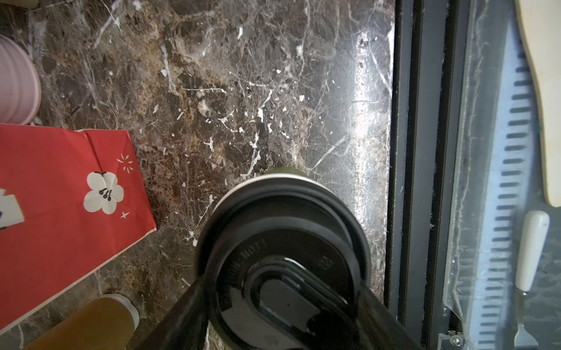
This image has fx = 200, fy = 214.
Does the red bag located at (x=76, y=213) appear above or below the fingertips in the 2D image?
above
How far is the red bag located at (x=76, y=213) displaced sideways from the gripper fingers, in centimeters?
15.1 left
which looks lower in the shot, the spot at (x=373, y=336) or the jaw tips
the spot at (x=373, y=336)
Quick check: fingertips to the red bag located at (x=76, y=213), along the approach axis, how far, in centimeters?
5.7
